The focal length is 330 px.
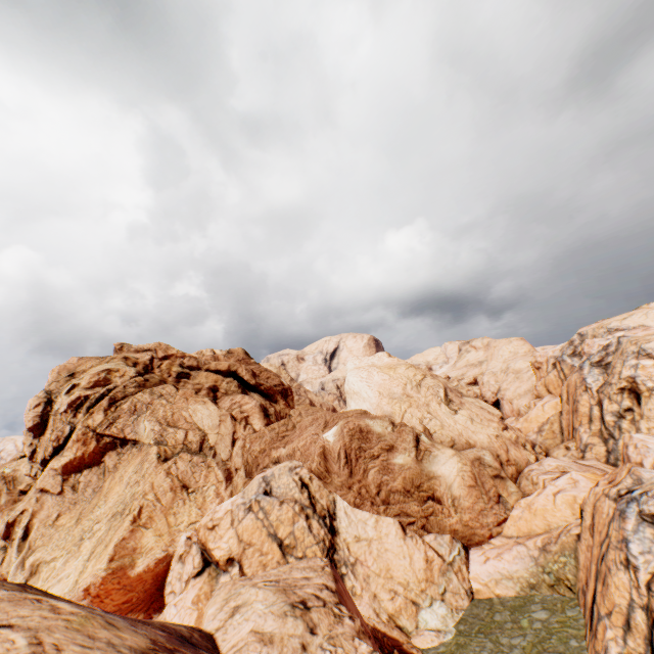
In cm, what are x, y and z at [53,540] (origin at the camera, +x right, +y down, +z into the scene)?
(-2235, 1742, 2673)

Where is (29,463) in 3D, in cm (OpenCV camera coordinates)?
(-2978, 1364, 3269)

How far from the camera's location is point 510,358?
7181 cm

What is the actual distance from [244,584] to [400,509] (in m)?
22.0

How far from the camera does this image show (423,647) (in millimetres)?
19109

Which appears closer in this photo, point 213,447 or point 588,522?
point 588,522

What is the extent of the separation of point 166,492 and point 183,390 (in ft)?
37.9

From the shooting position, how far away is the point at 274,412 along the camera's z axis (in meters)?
43.6

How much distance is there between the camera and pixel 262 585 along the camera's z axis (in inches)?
314

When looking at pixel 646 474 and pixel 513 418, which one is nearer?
pixel 646 474

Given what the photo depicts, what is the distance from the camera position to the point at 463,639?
1903 cm

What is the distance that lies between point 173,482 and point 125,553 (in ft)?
19.3

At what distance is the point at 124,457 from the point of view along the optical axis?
32.0 m

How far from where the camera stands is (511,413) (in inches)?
2458

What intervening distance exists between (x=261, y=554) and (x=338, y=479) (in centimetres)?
799

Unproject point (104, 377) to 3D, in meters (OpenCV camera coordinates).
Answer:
(-24.13, 5.49, 35.50)

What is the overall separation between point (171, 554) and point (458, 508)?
23751mm

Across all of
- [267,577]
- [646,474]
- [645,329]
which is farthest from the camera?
[645,329]

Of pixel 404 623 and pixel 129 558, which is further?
pixel 129 558

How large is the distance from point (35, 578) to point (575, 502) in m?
41.3

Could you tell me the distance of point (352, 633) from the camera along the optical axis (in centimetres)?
662

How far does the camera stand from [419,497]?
88.9 ft

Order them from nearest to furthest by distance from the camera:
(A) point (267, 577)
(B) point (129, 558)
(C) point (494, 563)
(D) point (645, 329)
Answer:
(A) point (267, 577)
(C) point (494, 563)
(B) point (129, 558)
(D) point (645, 329)
